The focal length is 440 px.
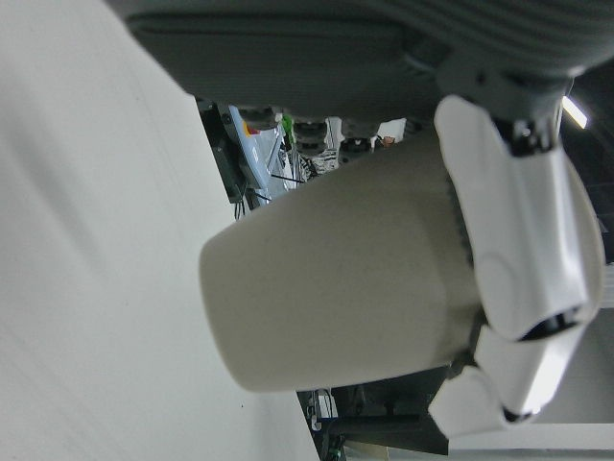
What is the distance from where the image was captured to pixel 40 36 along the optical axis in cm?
32.4

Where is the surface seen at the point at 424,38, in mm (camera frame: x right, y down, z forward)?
(19, -31, 72)

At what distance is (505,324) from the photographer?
8.1 cm

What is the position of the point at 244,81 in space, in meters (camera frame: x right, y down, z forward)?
(-0.012, -0.028, 0.085)

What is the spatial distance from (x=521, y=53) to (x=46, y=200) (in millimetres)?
335

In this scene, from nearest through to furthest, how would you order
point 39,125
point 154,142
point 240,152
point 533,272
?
point 533,272 < point 39,125 < point 154,142 < point 240,152

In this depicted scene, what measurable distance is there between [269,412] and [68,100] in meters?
0.605

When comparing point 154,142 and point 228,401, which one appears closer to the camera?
point 154,142

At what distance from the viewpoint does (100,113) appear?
0.384m

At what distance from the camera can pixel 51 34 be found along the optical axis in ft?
1.098

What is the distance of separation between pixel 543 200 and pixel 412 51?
0.108 feet

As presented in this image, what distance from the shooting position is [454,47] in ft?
0.224

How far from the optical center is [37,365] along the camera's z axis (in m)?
0.300

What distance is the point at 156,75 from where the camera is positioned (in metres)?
0.483

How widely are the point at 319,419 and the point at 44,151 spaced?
981mm

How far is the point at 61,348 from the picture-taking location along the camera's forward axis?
12.66 inches

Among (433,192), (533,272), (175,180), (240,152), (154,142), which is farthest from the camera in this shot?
(240,152)

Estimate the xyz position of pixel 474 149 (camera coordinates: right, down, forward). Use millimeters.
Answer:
(29, -14, 77)

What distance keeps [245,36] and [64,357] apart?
0.325 meters

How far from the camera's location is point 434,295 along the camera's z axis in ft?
0.344

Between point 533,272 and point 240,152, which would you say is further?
point 240,152

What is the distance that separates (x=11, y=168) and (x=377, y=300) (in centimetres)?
28.5
